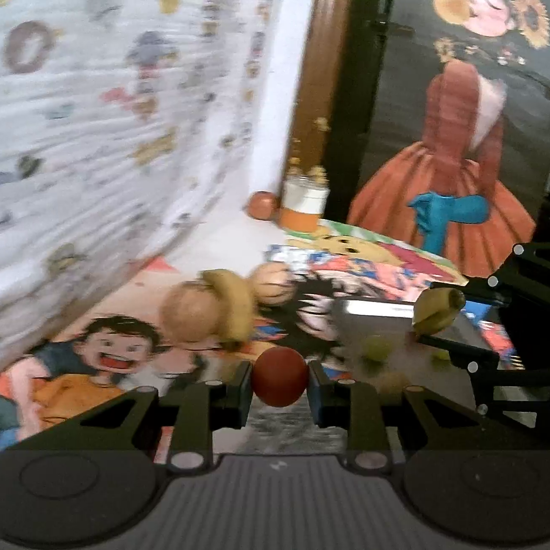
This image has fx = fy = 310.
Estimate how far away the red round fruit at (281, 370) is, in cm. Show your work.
True span ≈ 2.8 cm
Edges: (274, 406), (286, 347)
Apparent span = √((286 - 274)² + (406 - 347)²) = 60 px
Depth = focal length × true span / apparent span = 310 × 2.8 / 60 = 14.5 cm
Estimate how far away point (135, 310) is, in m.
0.29
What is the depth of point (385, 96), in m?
0.70
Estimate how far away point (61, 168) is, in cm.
15.9
